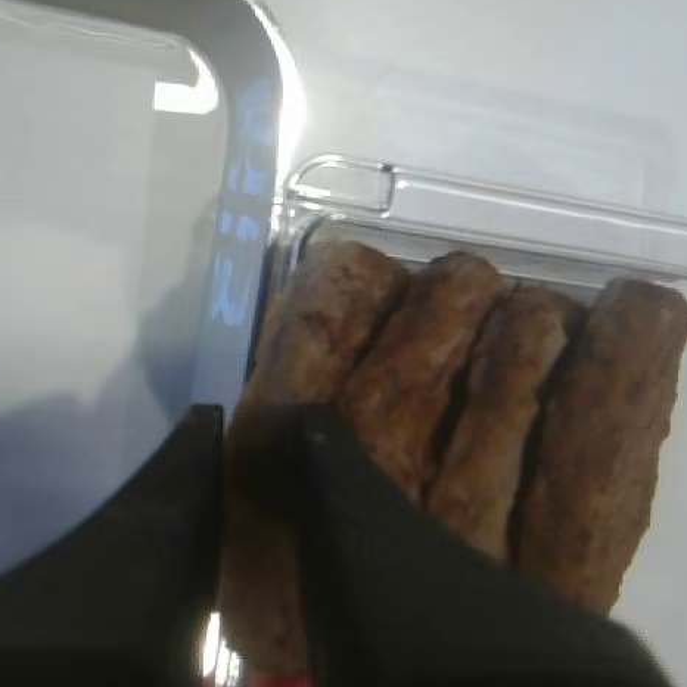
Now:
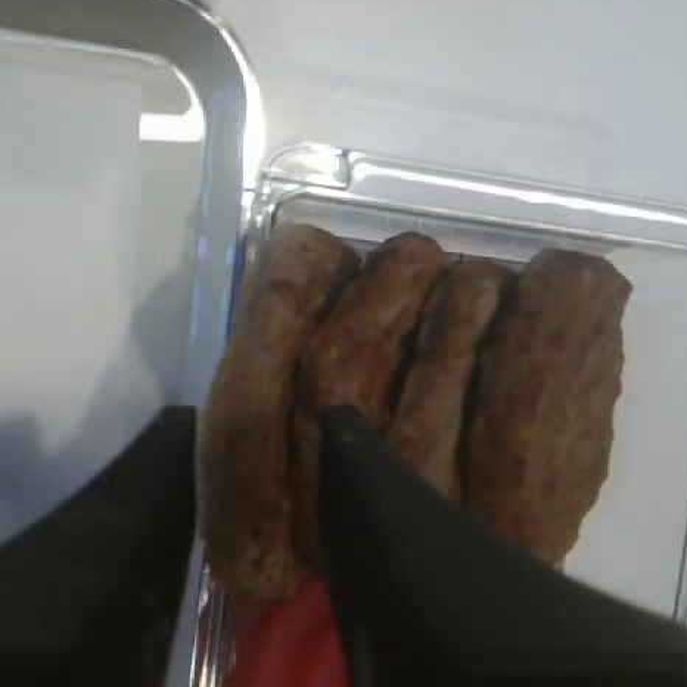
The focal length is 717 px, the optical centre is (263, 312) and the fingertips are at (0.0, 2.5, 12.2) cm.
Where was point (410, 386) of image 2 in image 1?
[461, 438]
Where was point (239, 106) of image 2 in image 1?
[272, 102]
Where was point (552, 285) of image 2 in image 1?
[629, 326]
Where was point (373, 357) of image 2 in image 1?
[422, 405]
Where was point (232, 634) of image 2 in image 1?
out of view
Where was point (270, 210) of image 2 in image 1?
[295, 233]
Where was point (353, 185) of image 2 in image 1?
[392, 206]
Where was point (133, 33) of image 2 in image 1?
[156, 11]
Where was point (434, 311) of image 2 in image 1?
[489, 349]
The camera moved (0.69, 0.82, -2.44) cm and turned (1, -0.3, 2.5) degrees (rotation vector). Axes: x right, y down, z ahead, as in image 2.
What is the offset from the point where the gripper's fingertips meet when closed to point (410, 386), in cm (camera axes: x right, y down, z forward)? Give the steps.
In image 1: (461, 438)
Lens distortion: small
Corrected for the turn = (461, 438) rotated by (-1, 0.3, -2.5) degrees = (471, 442)
Disparity in x = 471 − 410 = 61 px
Pixels from centre = 471 − 263 = 208 px
Depth = (focal length × move right − pixels from centre × move ahead) / disparity = (717 × 0.69 − 208 × (-2.44)) / 61 = (494.73 − (-507.52)) / 61 = 1002.25 / 61 = 16.4 cm
Right of the camera = (x − centre x) × depth / focal length = (410 − 263) × 16.4 / 717 = 3.4 cm
Down from the camera = (y − centre y) × depth / focal length = (386 − 312) × 16.4 / 717 = 1.7 cm
Offset = (right, down, depth) − fingertips = (3.4, 1.7, 16.4) − (0.0, 2.5, 12.2) = (3.4, -0.8, 4.2) cm
If I closed now, would that point be between the fingertips? no
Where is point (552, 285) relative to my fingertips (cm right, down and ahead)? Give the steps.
In image 1: (629, 326)
Lens distortion: small
Corrected for the turn = (629, 326) rotated by (-1, 0.3, -2.5) degrees = (634, 322)
Disparity in x = 634 − 552 = 82 px
Pixels from centre = 634 − 263 = 371 px
Depth = (focal length × move right − pixels from centre × move ahead) / disparity = (717 × 0.69 − 371 × (-2.44)) / 82 = (494.73 − (-905.24)) / 82 = 1399.97 / 82 = 17.1 cm
Right of the camera = (x − centre x) × depth / focal length = (552 − 263) × 17.1 / 717 = 6.9 cm
Down from the camera = (y − centre y) × depth / focal length = (285 − 312) × 17.1 / 717 = -0.6 cm
Offset = (right, down, depth) − fingertips = (6.9, -0.6, 17.1) − (0.0, 2.5, 12.2) = (6.9, -3.1, 4.9) cm
If I closed now, would that point be between the fingertips? no
